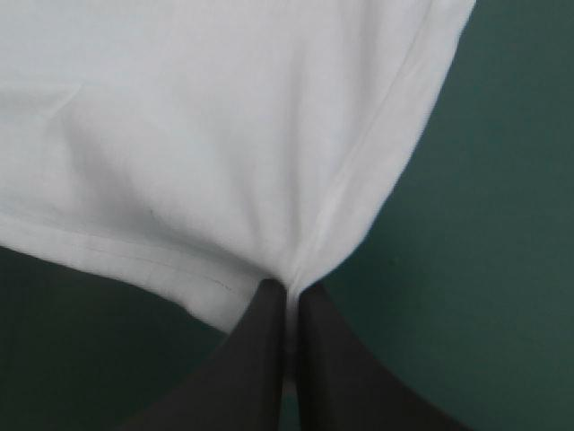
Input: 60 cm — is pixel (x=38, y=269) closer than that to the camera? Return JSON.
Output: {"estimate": true}
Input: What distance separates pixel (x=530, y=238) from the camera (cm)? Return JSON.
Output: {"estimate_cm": 25.3}
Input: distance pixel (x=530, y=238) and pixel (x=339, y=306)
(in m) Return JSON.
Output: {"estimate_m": 0.115}
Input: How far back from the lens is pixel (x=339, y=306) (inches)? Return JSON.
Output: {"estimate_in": 10.5}
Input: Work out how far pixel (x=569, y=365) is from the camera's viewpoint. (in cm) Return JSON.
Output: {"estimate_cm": 24.5}
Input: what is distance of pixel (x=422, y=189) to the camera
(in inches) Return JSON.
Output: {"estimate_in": 10.4}
